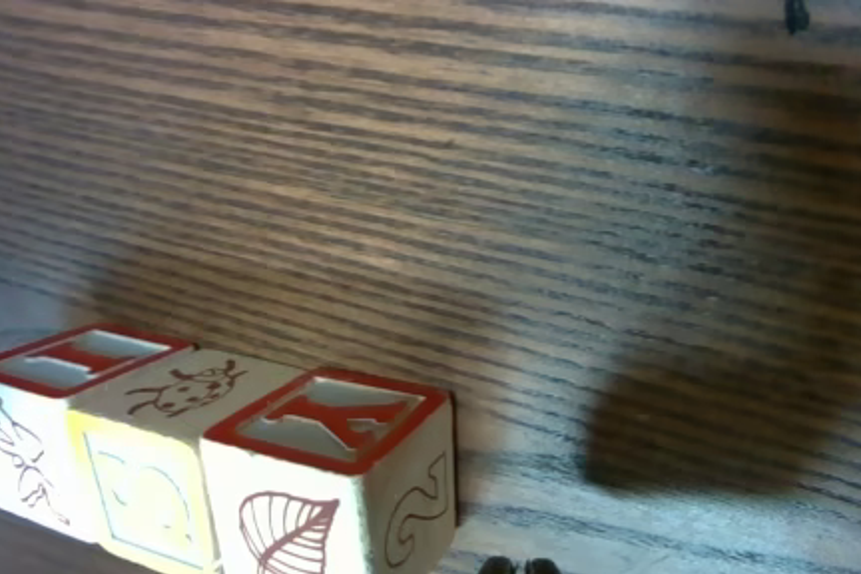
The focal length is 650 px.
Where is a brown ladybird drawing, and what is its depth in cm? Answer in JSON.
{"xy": [196, 389], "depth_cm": 11.4}
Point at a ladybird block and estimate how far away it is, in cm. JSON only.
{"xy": [138, 421], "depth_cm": 10.3}
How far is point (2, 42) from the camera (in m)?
0.12
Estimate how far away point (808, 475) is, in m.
0.09
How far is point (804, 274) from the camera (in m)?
0.09
